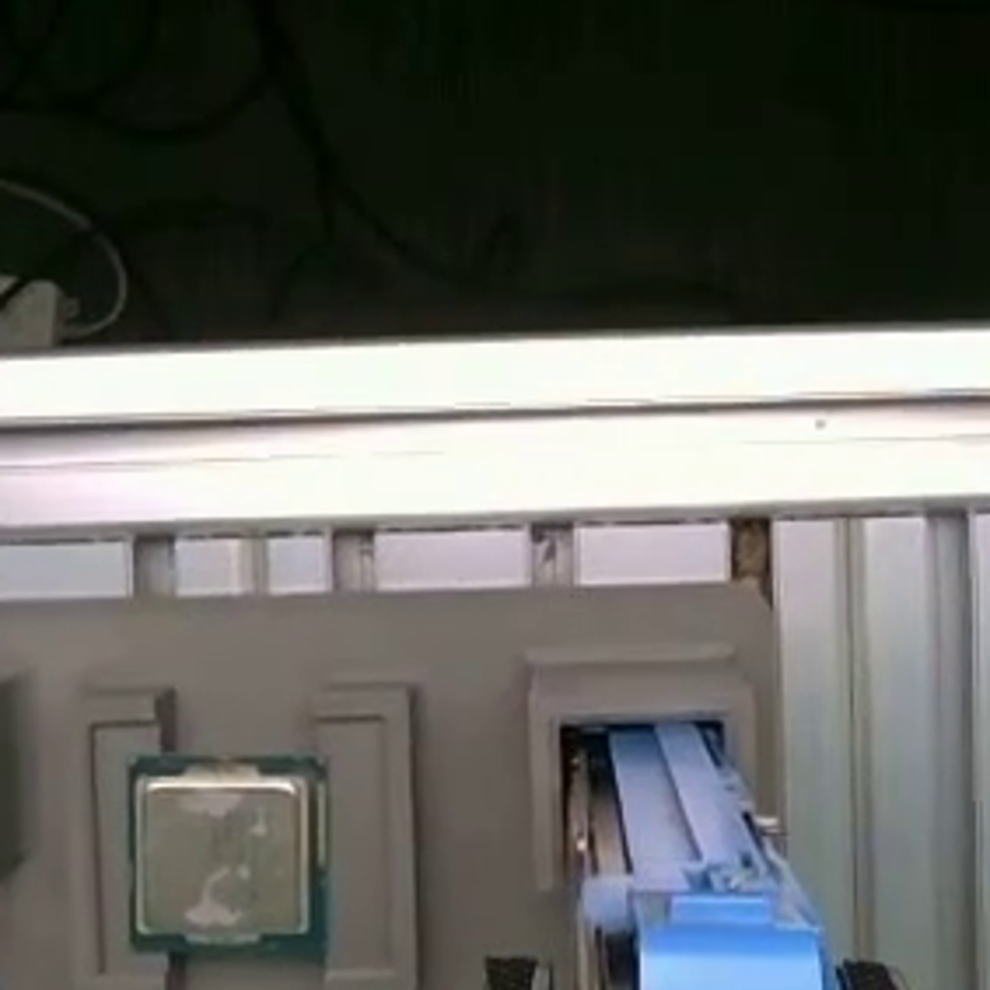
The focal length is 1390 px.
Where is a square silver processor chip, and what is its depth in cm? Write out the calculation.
Position in the image: (222, 830)
Edge pixels: (225, 764), (225, 946)
Size in the image = 946 - 764 = 182 px
Physical size ≈ 3.5 cm
Depth = focal length · physical size / size in the image = 1390 · 3.5 / 182 = 26.7 cm
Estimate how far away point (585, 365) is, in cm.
27.6
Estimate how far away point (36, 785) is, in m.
0.264
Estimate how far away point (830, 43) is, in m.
1.106
